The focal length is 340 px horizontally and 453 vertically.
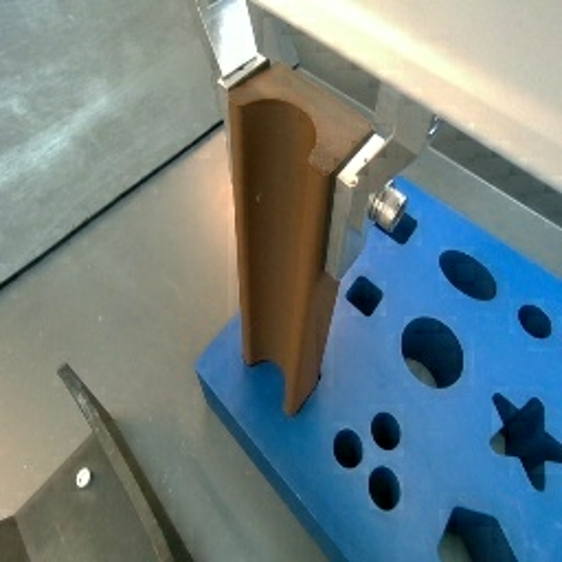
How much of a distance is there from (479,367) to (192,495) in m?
0.217

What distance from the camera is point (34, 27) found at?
361mm

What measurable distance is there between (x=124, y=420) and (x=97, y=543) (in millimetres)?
67

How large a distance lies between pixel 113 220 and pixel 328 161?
342 mm

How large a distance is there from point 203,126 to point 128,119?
9.1 cm

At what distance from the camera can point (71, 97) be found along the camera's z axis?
37.4 cm

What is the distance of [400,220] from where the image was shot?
316 millimetres

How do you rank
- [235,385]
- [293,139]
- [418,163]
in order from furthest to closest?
[418,163] > [235,385] > [293,139]

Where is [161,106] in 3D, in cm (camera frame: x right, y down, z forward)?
(-14.0, -16.1, 41.9)

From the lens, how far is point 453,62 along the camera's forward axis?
0.227 feet

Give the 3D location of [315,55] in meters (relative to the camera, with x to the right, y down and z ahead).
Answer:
(0.061, -0.257, 0.519)

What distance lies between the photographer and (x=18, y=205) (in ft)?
1.147

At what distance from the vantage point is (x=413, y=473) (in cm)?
20.7

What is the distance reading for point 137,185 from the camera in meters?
0.407

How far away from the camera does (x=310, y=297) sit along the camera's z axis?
0.140 metres

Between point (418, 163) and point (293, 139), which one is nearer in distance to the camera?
point (293, 139)

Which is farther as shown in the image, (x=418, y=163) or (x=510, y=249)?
(x=418, y=163)

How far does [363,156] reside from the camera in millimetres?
106

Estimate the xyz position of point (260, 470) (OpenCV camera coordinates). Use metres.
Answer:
(-0.011, 0.107, 0.256)

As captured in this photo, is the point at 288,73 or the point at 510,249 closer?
the point at 288,73

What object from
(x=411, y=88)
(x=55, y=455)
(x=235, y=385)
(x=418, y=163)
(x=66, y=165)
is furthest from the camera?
(x=418, y=163)

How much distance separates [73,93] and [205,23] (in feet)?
1.108

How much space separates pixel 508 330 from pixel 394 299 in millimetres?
82
